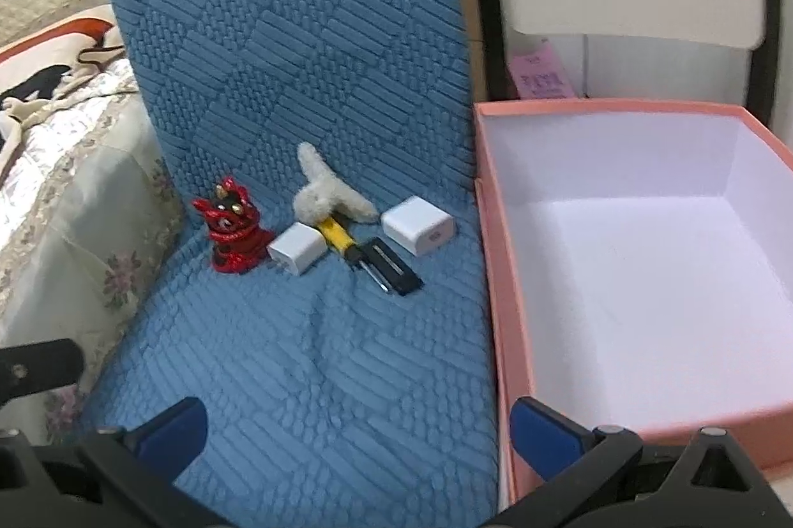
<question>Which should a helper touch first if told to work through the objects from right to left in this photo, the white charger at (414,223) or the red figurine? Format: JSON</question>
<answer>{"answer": "the white charger"}</answer>
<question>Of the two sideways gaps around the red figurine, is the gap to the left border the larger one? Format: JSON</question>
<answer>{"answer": "no"}</answer>
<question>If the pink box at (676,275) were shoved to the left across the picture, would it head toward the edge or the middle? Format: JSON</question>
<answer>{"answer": "the middle"}</answer>
